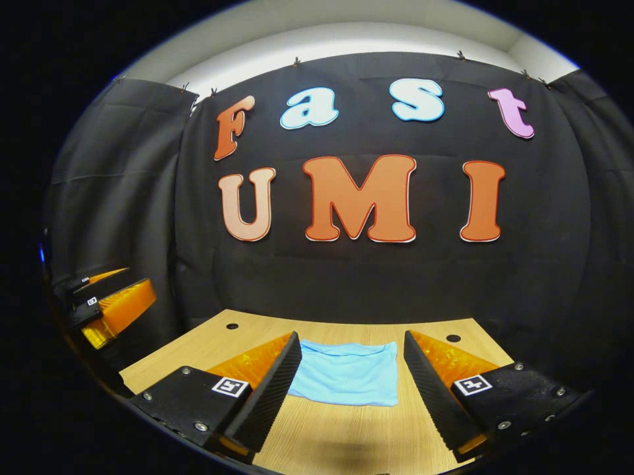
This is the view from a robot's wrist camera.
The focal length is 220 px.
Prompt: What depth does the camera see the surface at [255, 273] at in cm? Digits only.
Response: 78.6

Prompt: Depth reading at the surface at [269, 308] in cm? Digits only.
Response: 80.4

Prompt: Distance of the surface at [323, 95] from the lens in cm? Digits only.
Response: 59.6

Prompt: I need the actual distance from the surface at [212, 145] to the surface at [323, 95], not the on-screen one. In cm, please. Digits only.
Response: 51.7

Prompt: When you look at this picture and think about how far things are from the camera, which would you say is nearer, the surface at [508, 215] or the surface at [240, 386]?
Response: surface at [240, 386]

